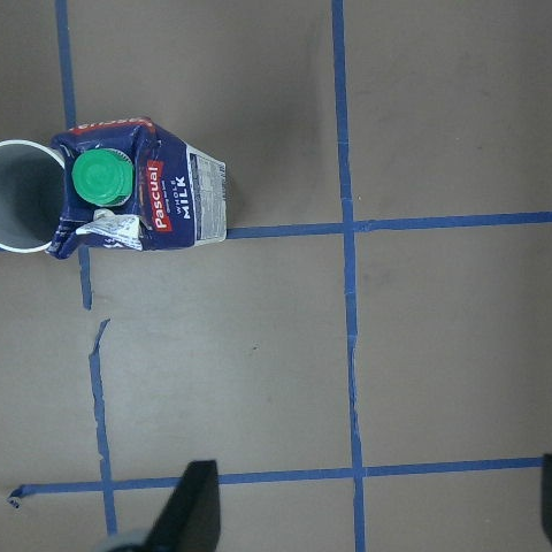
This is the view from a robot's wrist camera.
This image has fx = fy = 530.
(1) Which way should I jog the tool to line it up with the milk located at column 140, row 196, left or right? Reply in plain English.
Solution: In this image, the milk located at column 140, row 196 sits on the gripper's left.
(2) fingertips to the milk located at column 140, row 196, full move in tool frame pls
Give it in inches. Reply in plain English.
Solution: In the end effector's frame, the offset from the fingertips to the milk located at column 140, row 196 is 5 inches to the left, 3 inches up and 6 inches forward.
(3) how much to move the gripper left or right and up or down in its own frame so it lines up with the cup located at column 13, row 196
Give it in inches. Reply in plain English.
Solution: To line the gripper up with the cup located at column 13, row 196 in its own frame, it should move 11 inches to the left and 4 inches up.
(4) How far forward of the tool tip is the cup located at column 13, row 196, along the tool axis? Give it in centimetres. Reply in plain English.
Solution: The forward offset of the cup located at column 13, row 196 from the gripper's fingertips along the gripper's pointing direction is 30 centimetres.
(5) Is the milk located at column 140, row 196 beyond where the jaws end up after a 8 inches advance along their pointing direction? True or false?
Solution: false
